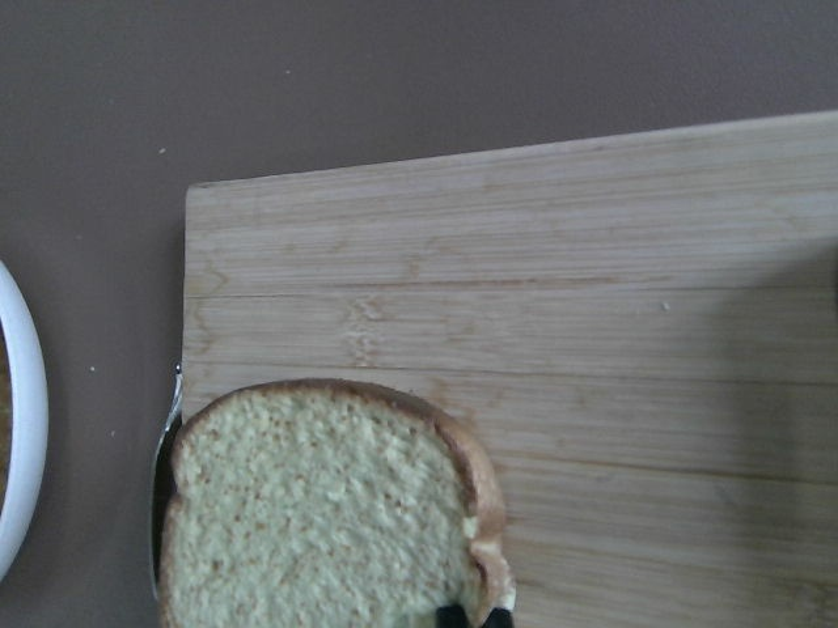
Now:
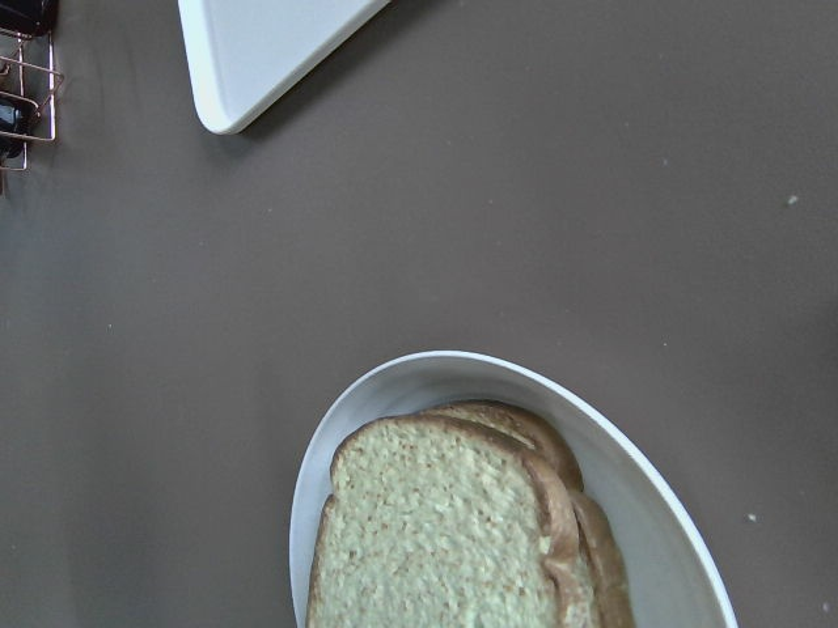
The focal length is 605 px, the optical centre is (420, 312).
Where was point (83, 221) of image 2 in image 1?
out of view
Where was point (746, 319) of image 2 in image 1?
[122, 227]
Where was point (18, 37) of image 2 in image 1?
out of view
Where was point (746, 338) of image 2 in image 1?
[119, 240]
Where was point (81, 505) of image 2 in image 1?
out of view
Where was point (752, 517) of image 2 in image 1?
[93, 368]
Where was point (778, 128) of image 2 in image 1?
[166, 96]
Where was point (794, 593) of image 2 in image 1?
[101, 422]
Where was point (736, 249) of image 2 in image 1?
[128, 175]
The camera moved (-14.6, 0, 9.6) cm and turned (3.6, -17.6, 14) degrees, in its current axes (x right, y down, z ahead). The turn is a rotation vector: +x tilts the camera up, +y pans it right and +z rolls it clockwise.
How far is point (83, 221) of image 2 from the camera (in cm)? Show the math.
Same point in image 1: out of view, so can't triangulate
Estimated depth ≈ 52.2 cm
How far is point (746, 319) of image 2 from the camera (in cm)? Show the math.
Same point in image 1: (122, 227)
Lens distortion: small
Without the rotation = (122, 227) rotated by (-3.6, 17.6, -14) degrees = (322, 317)
Shift in x = 322 − 746 = -424 px
Pixels from centre = 322 − 420 = -98 px
Depth = (focal length × move right − pixels from centre × move ahead) / shift = (605 × (-14.6) − (-98) × 9.6) / (-424) = (-8833 − (-940.8)) / (-424) = -7892.2 / (-424) = 18.6 cm
